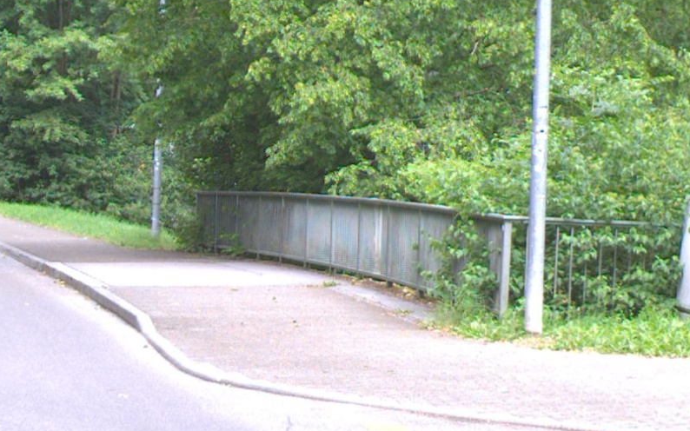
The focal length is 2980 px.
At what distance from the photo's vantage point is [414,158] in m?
38.4

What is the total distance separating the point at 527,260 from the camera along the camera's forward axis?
2655 cm

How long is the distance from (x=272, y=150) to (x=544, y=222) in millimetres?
18694

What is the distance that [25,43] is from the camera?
7677cm

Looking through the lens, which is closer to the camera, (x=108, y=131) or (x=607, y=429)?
(x=607, y=429)

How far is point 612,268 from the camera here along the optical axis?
26.5m

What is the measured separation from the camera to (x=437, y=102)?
131ft

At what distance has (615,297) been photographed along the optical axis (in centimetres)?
2647

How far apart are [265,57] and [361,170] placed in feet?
14.0

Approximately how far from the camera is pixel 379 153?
132ft

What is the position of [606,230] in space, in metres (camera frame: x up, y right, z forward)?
(-0.13, 2.27, 26.01)

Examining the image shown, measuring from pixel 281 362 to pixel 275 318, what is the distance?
199 inches

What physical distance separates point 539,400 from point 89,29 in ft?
189

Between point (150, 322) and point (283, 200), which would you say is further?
point (283, 200)

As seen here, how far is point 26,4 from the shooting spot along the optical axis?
77.0 metres

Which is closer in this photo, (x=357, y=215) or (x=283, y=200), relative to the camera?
(x=357, y=215)

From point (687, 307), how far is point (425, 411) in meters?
7.05

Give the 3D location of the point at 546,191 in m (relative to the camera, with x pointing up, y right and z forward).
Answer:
(0.21, 1.79, 26.59)

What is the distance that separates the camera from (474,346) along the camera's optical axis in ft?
76.1

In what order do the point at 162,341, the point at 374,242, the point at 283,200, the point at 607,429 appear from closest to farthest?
the point at 607,429 → the point at 162,341 → the point at 374,242 → the point at 283,200

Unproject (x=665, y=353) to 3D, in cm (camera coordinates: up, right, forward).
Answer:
(-102, 238, 2223)

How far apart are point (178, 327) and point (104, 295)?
6.20 meters

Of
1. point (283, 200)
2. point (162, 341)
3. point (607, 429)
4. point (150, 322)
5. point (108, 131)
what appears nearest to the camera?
point (607, 429)
